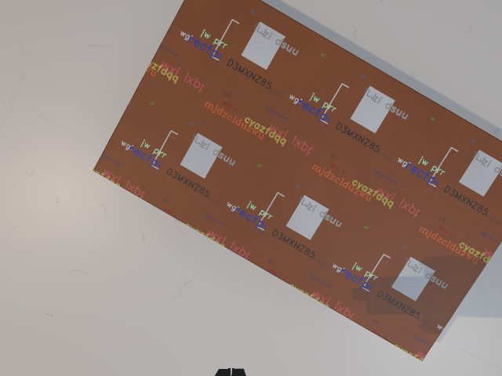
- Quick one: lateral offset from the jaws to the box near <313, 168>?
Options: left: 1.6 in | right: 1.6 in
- right: 1.6 in
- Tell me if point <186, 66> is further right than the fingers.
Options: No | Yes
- No
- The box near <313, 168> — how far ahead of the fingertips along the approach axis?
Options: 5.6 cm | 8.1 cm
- 8.1 cm
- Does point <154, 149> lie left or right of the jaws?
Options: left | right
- left
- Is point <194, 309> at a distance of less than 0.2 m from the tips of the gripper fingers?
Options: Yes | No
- Yes
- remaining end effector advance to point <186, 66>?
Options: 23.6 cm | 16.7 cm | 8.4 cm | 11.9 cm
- 8.4 cm
